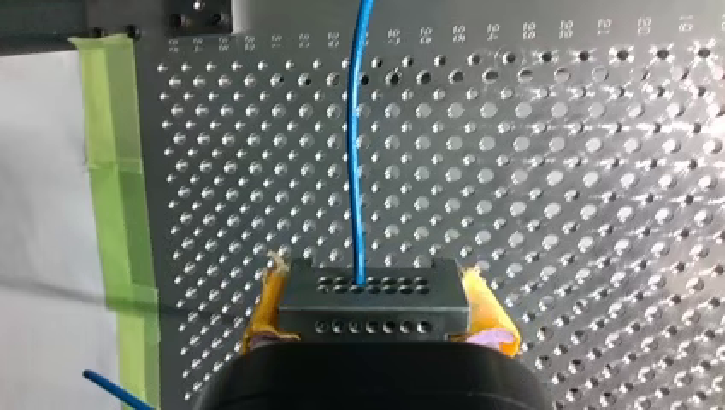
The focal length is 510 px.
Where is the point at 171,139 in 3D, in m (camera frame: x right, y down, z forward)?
(-0.142, -0.059, 0.381)

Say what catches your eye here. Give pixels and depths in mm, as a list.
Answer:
- dark connector (371,311): 116 mm

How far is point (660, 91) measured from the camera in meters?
0.284

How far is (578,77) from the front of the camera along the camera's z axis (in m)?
0.295

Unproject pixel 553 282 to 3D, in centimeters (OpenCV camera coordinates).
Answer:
(11.7, 3.9, 32.2)

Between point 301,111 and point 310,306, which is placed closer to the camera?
point 310,306

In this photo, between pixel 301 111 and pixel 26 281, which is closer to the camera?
pixel 301 111

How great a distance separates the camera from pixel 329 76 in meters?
0.337

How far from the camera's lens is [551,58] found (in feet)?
0.974

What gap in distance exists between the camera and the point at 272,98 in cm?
35.1

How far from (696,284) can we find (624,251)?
43 mm

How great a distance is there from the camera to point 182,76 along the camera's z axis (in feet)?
1.208

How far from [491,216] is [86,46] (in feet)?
1.051

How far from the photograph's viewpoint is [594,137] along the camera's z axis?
0.980 ft

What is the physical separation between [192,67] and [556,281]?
28.5 centimetres

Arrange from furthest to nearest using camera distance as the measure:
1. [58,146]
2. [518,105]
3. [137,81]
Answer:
[58,146] → [137,81] → [518,105]

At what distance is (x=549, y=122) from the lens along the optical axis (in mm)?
304

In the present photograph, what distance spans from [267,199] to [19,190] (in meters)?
0.232
